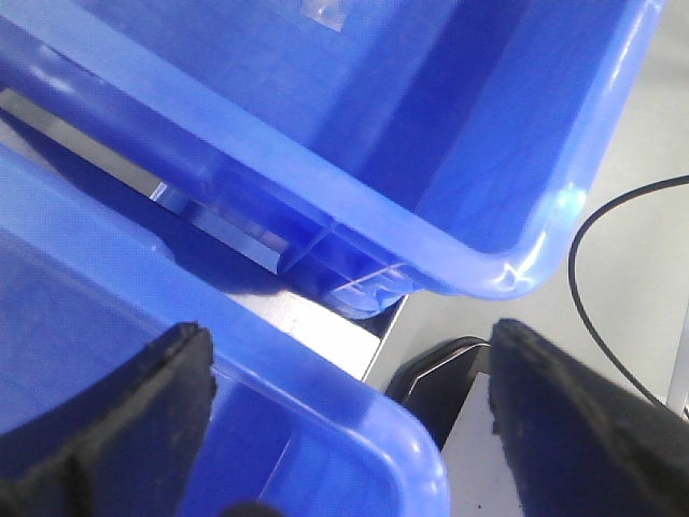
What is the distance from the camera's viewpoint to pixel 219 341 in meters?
0.158

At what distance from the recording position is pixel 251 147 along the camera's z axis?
16.3cm

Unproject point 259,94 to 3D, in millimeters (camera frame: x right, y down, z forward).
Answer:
(-56, -93, 348)

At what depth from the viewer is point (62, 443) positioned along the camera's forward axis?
0.221ft

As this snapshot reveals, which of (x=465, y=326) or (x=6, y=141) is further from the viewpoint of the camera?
(x=465, y=326)

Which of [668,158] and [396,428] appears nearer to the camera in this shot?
[396,428]

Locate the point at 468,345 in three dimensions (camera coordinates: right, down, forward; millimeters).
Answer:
(252, 221, 1087)

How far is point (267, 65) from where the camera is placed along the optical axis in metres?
0.354

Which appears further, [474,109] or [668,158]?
[668,158]

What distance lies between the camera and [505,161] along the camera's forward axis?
0.812 feet

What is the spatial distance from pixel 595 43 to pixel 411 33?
18.2 cm

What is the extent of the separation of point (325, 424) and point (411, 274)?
0.196 ft

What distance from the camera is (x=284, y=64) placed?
0.357 metres

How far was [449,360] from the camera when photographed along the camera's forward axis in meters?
1.056

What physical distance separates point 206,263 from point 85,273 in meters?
0.150

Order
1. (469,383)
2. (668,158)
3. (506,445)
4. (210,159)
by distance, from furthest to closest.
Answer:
(668,158) > (469,383) > (210,159) > (506,445)

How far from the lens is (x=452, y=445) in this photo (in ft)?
2.991

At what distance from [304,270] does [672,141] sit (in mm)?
1348

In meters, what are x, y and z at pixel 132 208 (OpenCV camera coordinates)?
(-0.123, -0.016, 0.308)

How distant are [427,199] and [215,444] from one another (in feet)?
0.643

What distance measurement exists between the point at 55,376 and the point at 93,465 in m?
0.244

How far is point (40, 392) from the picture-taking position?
27.1cm

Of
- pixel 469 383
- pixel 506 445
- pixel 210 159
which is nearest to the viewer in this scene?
pixel 506 445
